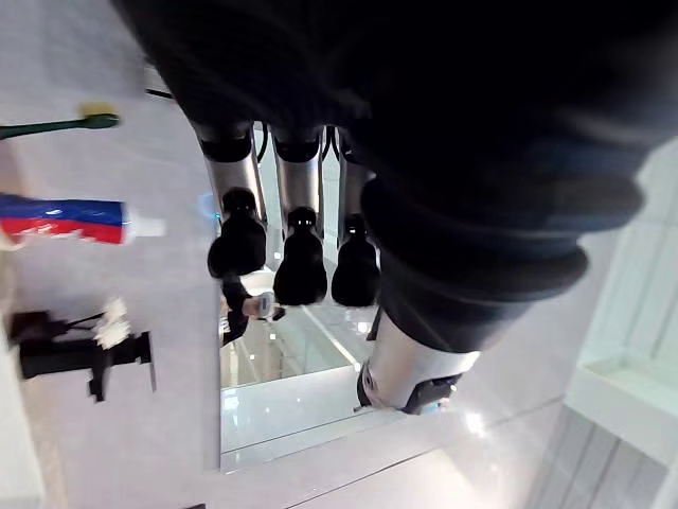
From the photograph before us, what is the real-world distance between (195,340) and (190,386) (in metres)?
0.106

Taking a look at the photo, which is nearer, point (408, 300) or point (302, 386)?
point (408, 300)

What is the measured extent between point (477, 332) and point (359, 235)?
5.6cm

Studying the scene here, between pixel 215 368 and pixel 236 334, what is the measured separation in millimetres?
86

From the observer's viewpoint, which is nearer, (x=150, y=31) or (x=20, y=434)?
(x=150, y=31)

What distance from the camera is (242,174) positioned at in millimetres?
125

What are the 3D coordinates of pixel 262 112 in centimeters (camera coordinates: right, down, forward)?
(-1.8, -3.1, 6.6)

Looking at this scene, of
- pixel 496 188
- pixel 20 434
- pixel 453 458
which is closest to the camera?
pixel 496 188

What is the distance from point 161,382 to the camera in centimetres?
64.0

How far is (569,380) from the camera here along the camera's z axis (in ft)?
3.972

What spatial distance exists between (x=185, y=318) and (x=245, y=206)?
585 mm

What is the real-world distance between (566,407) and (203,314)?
1.320 metres

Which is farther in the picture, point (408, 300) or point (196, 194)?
point (196, 194)

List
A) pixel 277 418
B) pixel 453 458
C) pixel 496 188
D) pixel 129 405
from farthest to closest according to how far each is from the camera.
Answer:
pixel 453 458 > pixel 277 418 > pixel 129 405 > pixel 496 188

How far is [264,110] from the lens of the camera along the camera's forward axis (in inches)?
2.53

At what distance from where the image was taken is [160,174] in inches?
20.65

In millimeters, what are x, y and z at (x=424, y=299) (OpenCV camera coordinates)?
(18, 8, 77)

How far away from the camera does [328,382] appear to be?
2.922ft

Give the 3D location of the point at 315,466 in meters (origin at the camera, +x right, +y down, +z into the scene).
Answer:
(-0.090, 0.550, 0.885)

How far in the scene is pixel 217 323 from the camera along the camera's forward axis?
0.664 m

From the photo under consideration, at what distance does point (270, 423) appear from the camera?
83.3cm

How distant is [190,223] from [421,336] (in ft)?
1.861

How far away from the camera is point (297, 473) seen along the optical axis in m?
0.864
